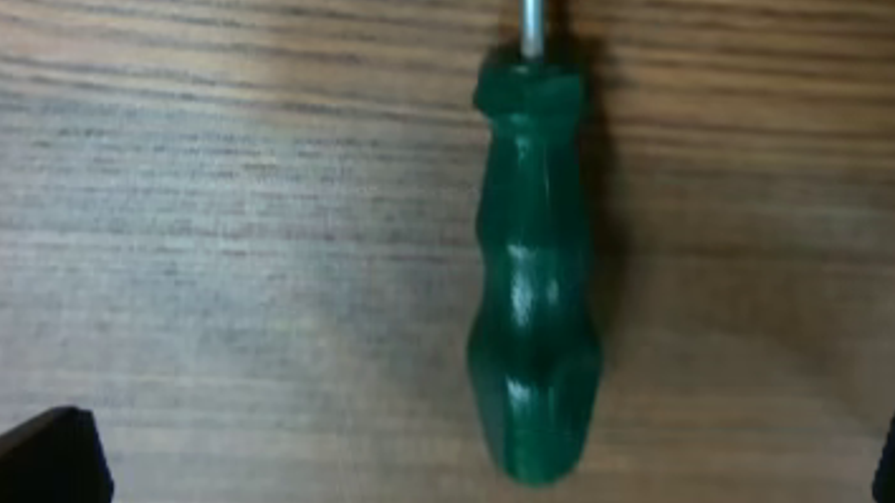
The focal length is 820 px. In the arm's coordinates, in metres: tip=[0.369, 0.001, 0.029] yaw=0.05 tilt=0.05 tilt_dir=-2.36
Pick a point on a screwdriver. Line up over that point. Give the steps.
Screwdriver: pixel (534, 357)
Spot straight below the gripper: (502, 309)
Error right in the picture ≈ 0.005 m
Error up in the picture ≈ -0.007 m
Picture right, in the arm's axes = (cos(yaw), sin(yaw)) = (cos(0.05), sin(0.05)) = (0.999, 0.050)
Picture up, in the arm's axes = (-sin(yaw), cos(yaw)) = (-0.050, 0.999)
Move = error right * picture right + error up * picture up = 0.005 * (0.999, 0.050) + (-0.007) * (-0.050, 0.999) = (0.005, -0.007) m
Target = tip + move = (0.369, 0.001) + (0.005, -0.007) = (0.374, -0.006) m
Length of the move = sqrt(0.005^2 + (-0.007)^2) = 0.009 m
Lined up before the move (within 0.02 m)? 0.009 < 0.02, so yes
